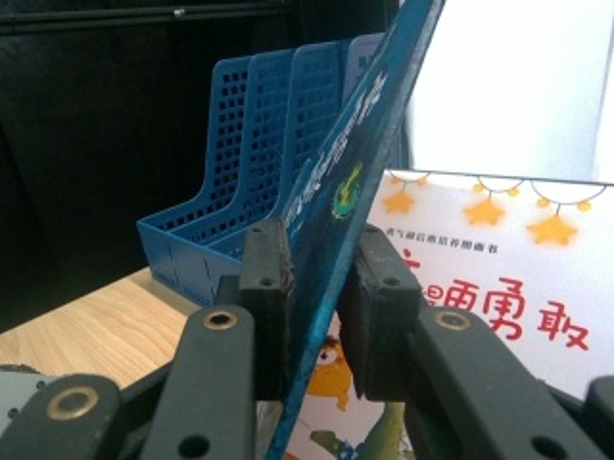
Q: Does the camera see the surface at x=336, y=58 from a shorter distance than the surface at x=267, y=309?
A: Nope
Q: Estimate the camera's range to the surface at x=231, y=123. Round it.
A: Approximately 62cm
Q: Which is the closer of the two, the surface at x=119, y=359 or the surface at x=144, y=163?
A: The surface at x=119, y=359
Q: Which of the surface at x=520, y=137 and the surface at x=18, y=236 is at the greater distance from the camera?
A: The surface at x=520, y=137
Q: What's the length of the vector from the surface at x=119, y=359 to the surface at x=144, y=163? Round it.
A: Approximately 99cm
